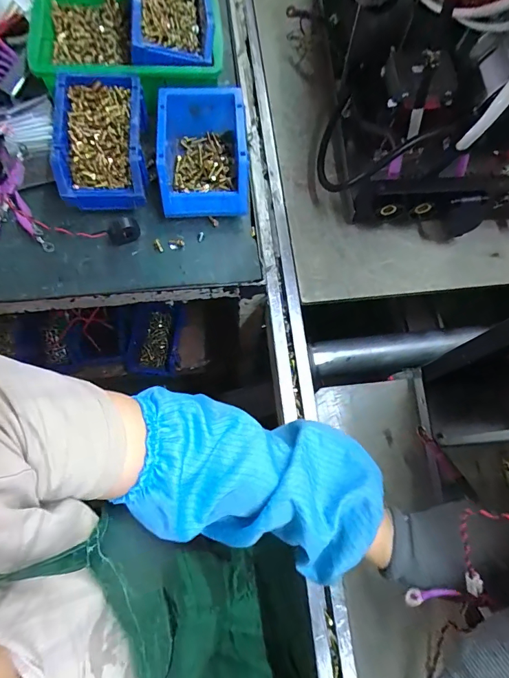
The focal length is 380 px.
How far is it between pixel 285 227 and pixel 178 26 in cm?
33.0

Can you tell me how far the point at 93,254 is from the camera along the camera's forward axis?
0.495 meters

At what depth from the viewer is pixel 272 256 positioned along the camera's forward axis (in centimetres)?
53.6

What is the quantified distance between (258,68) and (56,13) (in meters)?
0.312

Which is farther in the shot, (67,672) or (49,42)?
(49,42)

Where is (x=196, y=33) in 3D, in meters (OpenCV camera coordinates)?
(-0.083, -0.435, 0.546)

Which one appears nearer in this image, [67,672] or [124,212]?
[67,672]

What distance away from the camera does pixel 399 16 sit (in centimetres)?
48.3

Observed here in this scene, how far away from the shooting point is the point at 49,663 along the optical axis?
0.194 metres

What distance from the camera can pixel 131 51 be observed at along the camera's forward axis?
52.2cm

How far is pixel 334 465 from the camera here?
33.8cm

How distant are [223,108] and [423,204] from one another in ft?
0.964

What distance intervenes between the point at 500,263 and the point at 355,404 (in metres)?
0.289

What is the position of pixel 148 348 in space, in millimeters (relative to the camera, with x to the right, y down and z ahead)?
(-238, 22, 866)

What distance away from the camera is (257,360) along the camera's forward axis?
0.890 metres

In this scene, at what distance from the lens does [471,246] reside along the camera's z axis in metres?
0.544

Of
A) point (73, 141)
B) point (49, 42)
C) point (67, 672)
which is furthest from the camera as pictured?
point (49, 42)

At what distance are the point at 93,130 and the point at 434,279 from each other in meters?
0.485

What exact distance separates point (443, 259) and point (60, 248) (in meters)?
0.512

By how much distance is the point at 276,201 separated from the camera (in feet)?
1.840

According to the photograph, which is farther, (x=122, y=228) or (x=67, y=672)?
(x=122, y=228)

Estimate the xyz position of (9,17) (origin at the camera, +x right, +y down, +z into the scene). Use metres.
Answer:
(-0.354, -0.465, 0.556)

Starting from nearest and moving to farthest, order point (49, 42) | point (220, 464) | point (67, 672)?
point (67, 672), point (220, 464), point (49, 42)
